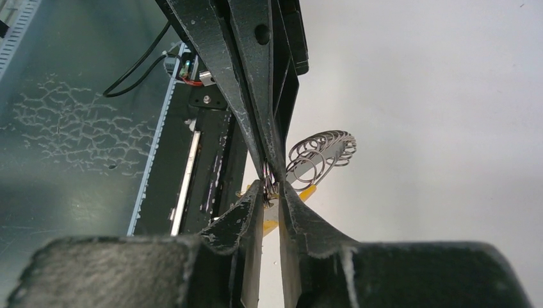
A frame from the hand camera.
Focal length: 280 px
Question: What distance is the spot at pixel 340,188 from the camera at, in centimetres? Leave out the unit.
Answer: 45.6

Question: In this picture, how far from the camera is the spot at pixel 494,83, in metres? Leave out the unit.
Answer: 0.514

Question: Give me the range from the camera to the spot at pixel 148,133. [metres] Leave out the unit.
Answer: 0.490

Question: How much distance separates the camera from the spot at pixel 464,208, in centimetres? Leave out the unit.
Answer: 44.1

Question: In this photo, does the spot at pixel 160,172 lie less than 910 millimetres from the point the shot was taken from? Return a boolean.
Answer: True

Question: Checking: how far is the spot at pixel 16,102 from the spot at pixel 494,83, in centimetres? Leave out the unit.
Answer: 90.5

